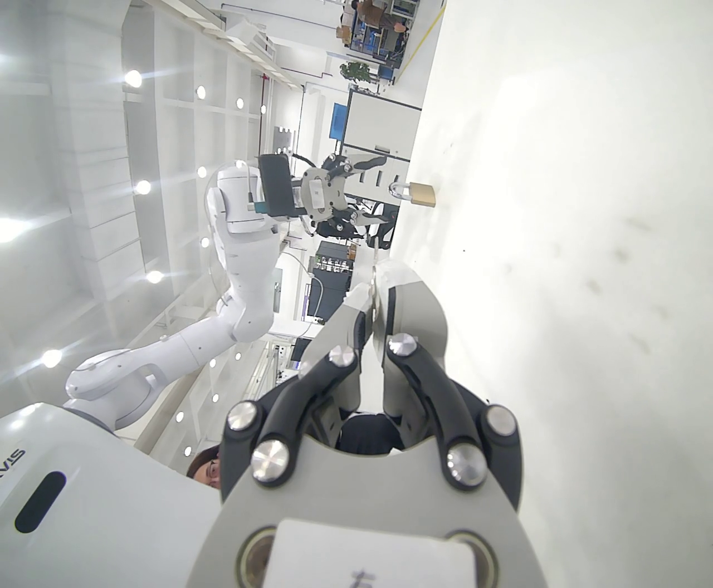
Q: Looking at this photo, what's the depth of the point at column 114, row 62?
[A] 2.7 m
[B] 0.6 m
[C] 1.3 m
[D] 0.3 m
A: [A] 2.7 m
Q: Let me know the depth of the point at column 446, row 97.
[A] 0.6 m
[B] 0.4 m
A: [B] 0.4 m
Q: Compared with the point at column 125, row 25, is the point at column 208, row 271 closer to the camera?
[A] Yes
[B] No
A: [B] No
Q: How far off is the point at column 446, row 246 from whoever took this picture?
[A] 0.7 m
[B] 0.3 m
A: [B] 0.3 m
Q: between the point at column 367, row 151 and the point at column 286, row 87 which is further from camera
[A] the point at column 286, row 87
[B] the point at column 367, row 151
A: [A] the point at column 286, row 87
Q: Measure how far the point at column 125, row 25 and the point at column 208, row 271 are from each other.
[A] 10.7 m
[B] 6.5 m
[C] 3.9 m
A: [C] 3.9 m
